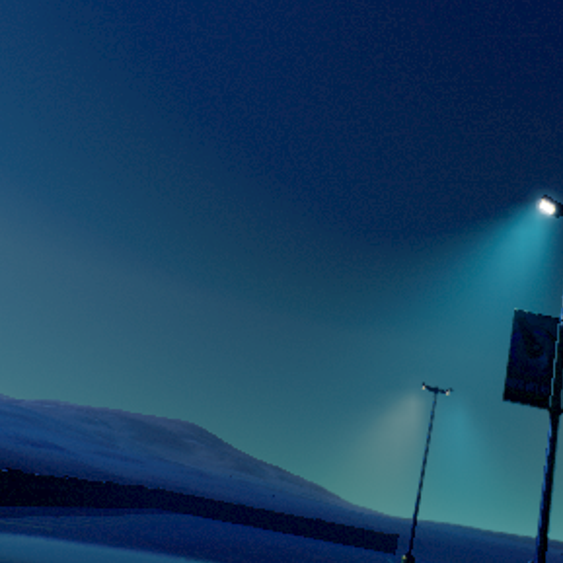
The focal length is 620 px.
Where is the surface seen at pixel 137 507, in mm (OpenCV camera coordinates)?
(-9656, 16649, 47227)

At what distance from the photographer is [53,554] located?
58.5ft

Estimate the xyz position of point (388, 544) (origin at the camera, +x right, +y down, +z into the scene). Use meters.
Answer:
(9.03, 21.66, 48.86)

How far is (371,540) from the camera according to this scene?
161ft

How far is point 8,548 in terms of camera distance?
17.6m

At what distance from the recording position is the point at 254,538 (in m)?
37.5

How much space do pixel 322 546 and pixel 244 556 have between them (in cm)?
1768

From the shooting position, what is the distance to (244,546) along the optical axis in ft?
101

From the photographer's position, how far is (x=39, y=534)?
70.8 feet

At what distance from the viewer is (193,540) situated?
2915cm

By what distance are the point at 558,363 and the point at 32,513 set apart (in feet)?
79.5

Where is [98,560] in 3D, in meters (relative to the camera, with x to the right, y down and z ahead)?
(-4.71, 7.76, 18.10)

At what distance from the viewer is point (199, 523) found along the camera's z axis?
43001 millimetres

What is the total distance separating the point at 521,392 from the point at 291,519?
42007mm

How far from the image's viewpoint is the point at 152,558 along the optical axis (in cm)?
2047
